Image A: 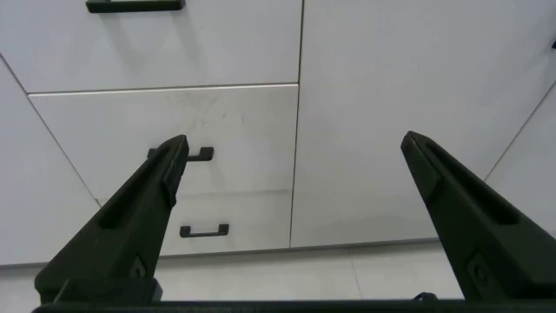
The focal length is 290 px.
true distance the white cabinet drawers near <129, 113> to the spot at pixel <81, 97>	6.5 cm
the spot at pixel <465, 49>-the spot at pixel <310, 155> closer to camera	the spot at pixel <465, 49>
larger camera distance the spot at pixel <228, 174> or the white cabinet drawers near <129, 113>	the spot at pixel <228, 174>
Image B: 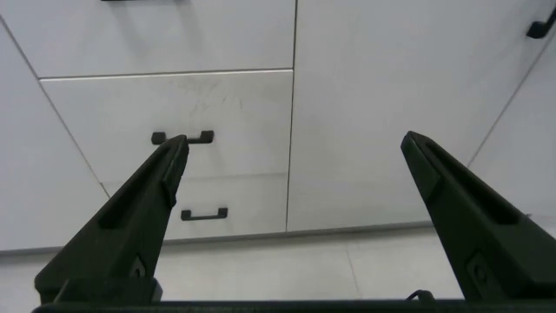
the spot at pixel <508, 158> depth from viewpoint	61.5 cm
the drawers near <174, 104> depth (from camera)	45.6 cm
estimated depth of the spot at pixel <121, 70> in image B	41.6 cm
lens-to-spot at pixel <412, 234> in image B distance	83.0 cm
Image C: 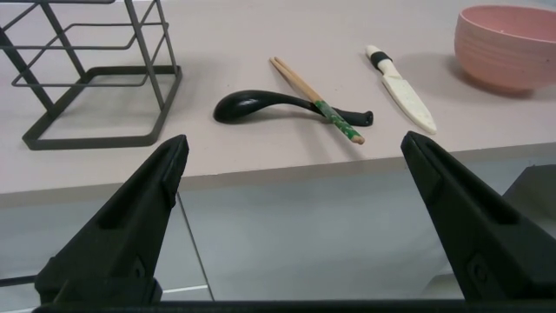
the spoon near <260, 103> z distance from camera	28.6 cm
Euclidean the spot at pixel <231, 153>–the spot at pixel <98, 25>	43.3 cm
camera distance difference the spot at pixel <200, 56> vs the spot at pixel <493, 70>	10.3 cm
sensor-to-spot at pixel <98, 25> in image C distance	49.8 cm
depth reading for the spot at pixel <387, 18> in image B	39.7 cm
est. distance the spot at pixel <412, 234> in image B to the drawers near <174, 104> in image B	74.7 cm
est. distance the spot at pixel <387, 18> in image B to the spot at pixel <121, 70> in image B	39.4 cm
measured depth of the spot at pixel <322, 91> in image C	34.4 cm
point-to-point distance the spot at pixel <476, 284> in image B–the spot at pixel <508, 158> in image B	69.7 cm
